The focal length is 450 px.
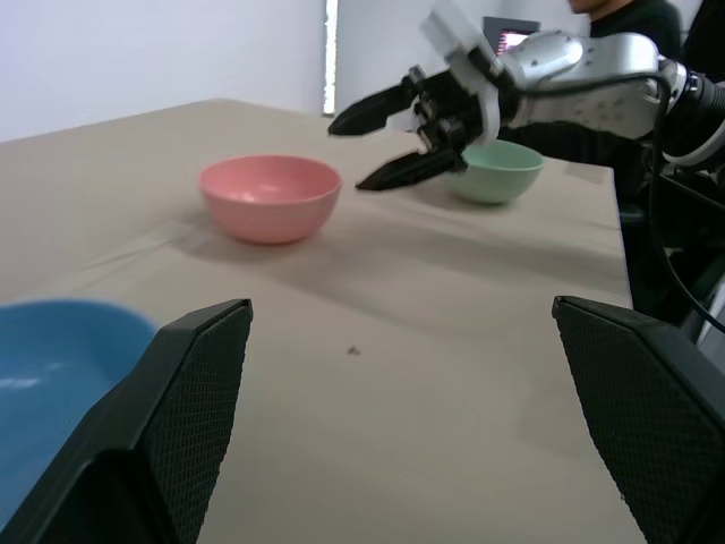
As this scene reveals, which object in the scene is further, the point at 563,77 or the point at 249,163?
the point at 249,163

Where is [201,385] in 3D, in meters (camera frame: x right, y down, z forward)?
(-0.026, 0.018, 0.073)

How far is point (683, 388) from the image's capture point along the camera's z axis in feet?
0.206

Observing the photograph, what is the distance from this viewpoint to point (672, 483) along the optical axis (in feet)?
0.213

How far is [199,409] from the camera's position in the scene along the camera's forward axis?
2.84 inches

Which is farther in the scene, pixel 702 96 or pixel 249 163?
pixel 249 163

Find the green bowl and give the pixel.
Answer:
(493, 170)

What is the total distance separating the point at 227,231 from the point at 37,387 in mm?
223

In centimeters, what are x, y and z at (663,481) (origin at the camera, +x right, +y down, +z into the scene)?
(4.6, 3.1, 6.7)

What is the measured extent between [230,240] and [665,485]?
0.400 m

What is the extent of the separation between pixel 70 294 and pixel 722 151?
0.530 metres

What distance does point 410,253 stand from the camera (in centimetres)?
42.1

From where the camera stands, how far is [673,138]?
36.7 cm

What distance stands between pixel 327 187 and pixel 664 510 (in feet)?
1.325

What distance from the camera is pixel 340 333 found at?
316 mm

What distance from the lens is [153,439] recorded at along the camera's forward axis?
5.9 cm

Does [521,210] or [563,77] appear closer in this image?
[563,77]

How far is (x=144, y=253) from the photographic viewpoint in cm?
39.7
